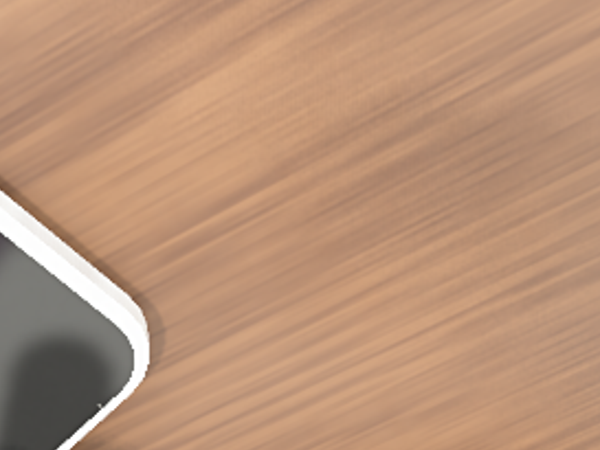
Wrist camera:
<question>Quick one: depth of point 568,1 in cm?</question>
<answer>about 12.8 cm</answer>
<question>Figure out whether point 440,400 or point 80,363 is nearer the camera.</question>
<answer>point 80,363</answer>
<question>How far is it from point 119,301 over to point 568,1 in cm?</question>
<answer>about 7.1 cm</answer>
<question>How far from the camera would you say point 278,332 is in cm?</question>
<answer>about 14.1 cm</answer>
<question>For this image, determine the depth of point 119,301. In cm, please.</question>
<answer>about 12.8 cm</answer>
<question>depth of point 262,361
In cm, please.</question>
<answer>about 14.2 cm</answer>
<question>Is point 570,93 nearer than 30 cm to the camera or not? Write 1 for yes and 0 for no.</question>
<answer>1</answer>
